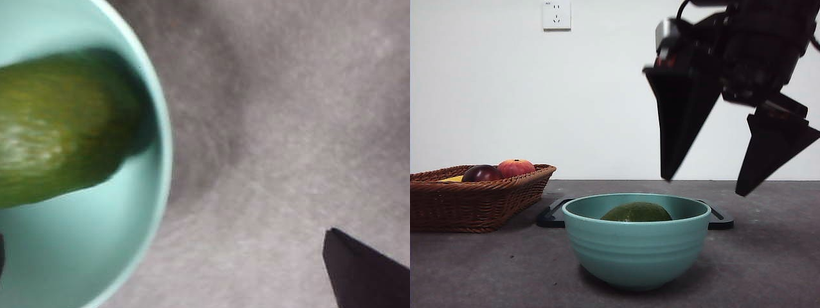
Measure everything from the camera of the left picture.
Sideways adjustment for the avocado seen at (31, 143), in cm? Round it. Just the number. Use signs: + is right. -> -4
